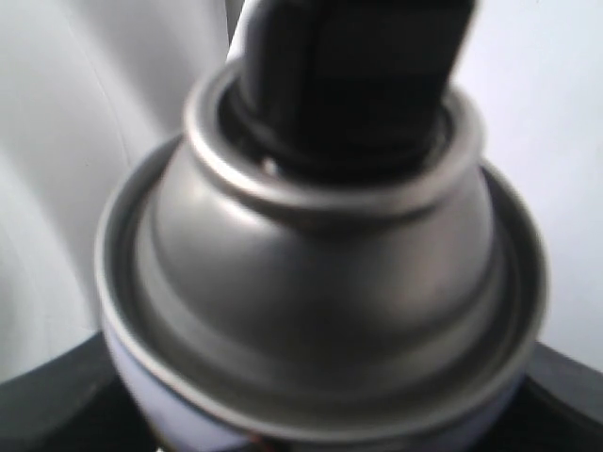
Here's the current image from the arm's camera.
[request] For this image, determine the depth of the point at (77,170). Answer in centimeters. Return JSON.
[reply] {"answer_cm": 75.5}
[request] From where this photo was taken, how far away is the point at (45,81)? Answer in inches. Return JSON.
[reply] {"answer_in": 25.6}
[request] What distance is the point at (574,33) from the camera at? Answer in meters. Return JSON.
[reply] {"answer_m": 0.148}
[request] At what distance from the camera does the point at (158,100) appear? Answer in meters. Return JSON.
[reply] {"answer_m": 0.720}
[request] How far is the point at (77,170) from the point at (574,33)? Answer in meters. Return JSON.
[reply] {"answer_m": 0.753}
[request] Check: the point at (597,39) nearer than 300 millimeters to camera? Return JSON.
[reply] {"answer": true}
